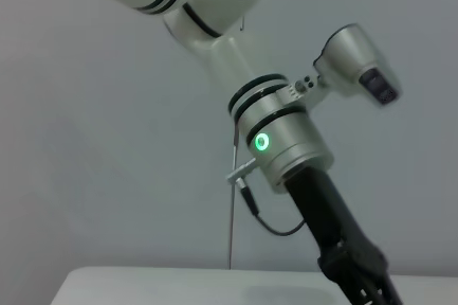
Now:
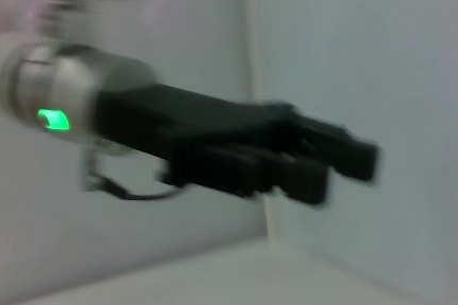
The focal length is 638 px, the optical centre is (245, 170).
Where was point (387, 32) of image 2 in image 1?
out of view
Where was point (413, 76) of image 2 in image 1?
out of view
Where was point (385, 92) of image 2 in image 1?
out of view
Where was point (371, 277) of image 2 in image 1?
out of view
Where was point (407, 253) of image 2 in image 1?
out of view
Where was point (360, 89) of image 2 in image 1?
out of view
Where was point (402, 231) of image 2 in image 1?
out of view
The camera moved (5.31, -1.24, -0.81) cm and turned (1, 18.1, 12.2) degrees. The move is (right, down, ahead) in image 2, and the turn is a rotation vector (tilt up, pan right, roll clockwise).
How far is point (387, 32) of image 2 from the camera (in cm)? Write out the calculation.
Same point in image 1: out of view, so can't triangulate
Depth by eye ~ 63.3 cm
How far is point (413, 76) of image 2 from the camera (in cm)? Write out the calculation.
Same point in image 1: out of view, so can't triangulate
Depth by eye ~ 60.8 cm
